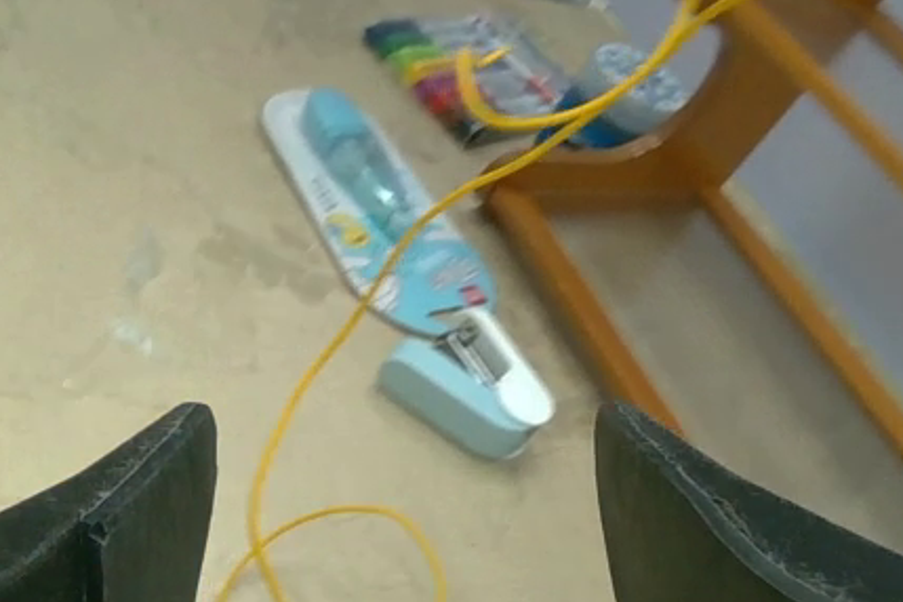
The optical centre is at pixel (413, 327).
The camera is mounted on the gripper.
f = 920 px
from the fingertips to the blue stapler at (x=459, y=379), what's the x, y, z offset in centimetres? axes are x right, y down, z forward.
(2.0, 0.6, 21.8)
